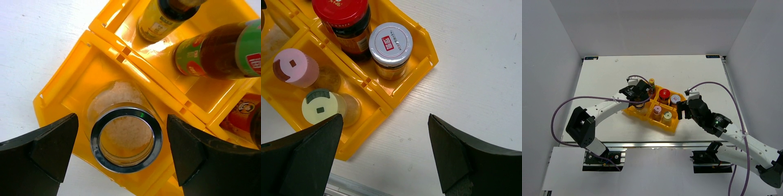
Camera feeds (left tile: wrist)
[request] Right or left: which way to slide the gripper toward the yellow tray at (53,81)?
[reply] Left.
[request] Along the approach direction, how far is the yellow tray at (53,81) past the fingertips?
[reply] About 6cm.
